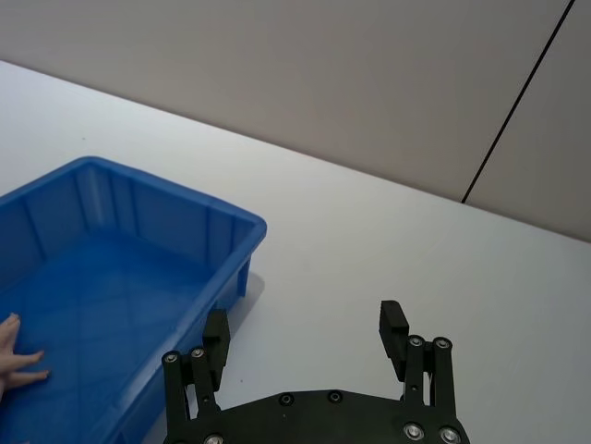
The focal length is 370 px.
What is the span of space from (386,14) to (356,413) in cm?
44.5

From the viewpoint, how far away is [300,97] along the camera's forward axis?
1.674 ft

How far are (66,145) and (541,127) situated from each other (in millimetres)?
591

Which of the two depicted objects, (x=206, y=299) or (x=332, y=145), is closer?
(x=206, y=299)

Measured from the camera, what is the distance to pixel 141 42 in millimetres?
537

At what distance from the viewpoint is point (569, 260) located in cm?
45.1

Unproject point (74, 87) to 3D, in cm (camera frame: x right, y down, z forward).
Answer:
(-35.9, -22.0, 58.8)

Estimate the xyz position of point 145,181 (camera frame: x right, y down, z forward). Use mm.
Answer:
(-125, -34, 305)

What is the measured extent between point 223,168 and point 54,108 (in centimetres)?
27.7

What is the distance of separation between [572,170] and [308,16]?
0.383 m

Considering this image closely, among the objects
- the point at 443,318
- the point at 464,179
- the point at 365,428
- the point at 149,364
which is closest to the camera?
the point at 365,428

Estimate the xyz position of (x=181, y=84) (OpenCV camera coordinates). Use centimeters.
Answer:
(-17.3, -21.1, 55.6)

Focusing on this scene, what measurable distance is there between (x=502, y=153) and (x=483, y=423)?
338mm

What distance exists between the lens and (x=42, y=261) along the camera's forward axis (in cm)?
29.9

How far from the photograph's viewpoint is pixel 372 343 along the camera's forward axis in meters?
0.305

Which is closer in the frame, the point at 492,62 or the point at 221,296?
the point at 221,296

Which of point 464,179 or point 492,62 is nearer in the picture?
point 492,62

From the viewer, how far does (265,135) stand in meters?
0.560

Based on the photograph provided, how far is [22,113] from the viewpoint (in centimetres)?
49.9

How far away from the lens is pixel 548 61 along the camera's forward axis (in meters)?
0.400

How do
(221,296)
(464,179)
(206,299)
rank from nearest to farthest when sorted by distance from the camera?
(206,299) < (221,296) < (464,179)

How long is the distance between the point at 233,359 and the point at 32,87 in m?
0.560

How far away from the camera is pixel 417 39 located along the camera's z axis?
426 millimetres
